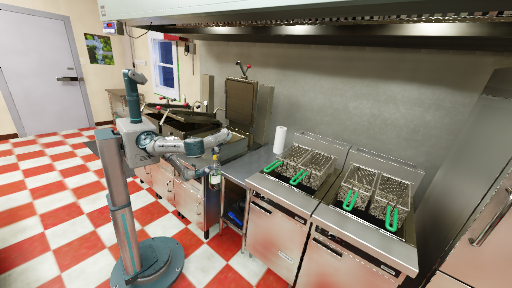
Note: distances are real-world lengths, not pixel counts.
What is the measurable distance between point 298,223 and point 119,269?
4.842 ft

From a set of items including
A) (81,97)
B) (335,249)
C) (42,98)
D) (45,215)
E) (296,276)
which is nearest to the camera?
(335,249)

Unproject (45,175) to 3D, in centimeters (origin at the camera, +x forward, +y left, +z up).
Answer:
(253.6, 282.9, -42.3)

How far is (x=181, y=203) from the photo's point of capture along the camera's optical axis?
1907 millimetres

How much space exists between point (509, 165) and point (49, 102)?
5683mm

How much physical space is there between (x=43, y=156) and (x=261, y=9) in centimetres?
402.5

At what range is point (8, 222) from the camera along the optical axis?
72.36 inches

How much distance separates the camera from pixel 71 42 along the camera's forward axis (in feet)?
11.641

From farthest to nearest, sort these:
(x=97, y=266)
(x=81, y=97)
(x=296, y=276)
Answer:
(x=81, y=97) → (x=97, y=266) → (x=296, y=276)

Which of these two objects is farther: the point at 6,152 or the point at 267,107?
the point at 6,152

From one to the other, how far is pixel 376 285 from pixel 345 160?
0.861 metres

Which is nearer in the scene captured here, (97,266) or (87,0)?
(97,266)

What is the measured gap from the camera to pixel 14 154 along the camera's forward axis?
291.5cm

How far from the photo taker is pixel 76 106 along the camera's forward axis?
3889 millimetres

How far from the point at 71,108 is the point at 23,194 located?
2357mm

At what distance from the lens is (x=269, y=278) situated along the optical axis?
1.608 metres

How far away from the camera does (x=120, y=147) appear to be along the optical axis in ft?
3.573

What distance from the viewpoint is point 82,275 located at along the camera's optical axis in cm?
148.2

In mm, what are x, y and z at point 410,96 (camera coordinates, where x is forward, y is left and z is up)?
(1497, -1225, 377)

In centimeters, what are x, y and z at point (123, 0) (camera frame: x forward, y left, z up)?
(149.7, 105.1, 113.8)

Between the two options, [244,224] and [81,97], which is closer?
[244,224]

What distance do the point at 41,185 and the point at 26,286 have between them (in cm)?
149.1

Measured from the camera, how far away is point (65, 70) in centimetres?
360.6
